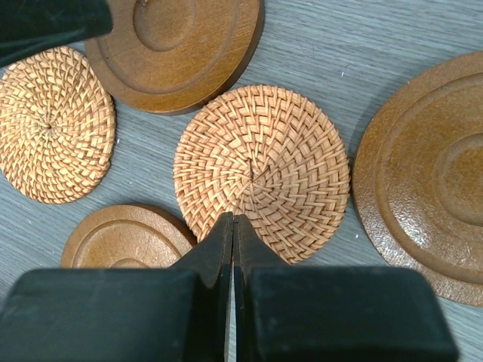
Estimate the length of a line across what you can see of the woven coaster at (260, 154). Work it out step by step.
Real size ≈ 9.6 cm
Opposite edges: (176, 149), (348, 190)
Size in the image = √((348 - 176)² + (190 - 149)²) = 177 px
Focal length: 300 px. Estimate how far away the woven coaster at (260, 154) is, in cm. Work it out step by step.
Depth = focal length × real size / size in the image = 300 × 9.6 / 177 = 16.3 cm
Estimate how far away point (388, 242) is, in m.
0.137
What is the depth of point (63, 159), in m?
0.195
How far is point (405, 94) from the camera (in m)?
0.131
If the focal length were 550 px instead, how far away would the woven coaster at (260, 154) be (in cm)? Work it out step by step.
Depth = focal length × real size / size in the image = 550 × 9.6 / 177 = 29.8 cm
